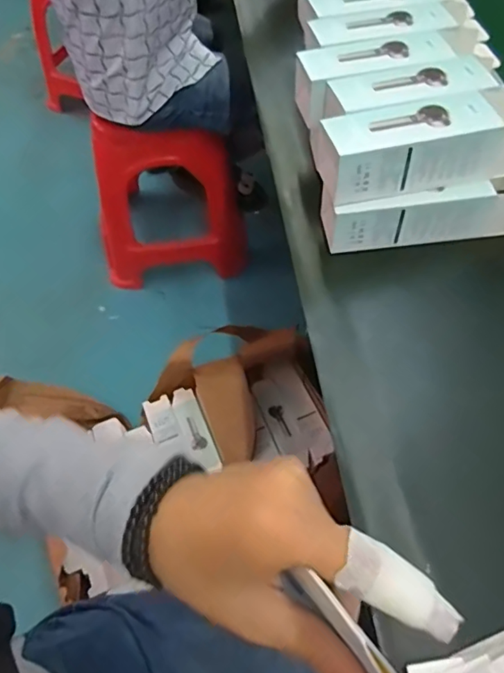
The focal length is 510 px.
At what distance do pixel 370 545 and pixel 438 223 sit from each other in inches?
15.86

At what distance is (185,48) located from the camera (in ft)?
3.233

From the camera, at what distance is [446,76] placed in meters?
0.502

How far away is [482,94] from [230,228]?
0.991 m

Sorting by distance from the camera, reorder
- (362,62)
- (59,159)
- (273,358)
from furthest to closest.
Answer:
(59,159) → (273,358) → (362,62)

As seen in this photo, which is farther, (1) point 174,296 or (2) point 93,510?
(1) point 174,296

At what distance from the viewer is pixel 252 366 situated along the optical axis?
3.900ft

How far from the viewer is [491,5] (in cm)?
102.3

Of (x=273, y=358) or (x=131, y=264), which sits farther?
(x=131, y=264)

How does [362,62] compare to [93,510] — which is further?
[362,62]

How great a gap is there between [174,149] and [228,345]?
1.582 ft

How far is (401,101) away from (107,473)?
16.73 inches

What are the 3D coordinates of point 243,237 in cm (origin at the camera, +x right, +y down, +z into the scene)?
(-2.5, -28.1, 143.9)

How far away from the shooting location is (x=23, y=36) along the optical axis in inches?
86.97

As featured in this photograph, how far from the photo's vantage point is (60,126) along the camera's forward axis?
1816 millimetres

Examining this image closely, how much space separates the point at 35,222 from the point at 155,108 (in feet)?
3.475

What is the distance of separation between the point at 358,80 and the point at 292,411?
779 millimetres

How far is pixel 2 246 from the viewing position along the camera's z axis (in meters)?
1.851

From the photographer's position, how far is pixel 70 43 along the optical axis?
2.982 feet

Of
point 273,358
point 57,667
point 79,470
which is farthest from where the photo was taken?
point 273,358

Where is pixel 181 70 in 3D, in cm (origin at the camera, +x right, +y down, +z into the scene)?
(-14.0, -52.7, 98.0)

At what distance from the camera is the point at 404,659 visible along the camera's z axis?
35.0cm

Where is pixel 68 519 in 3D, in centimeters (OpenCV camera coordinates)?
(-10.0, 9.9, 28.8)
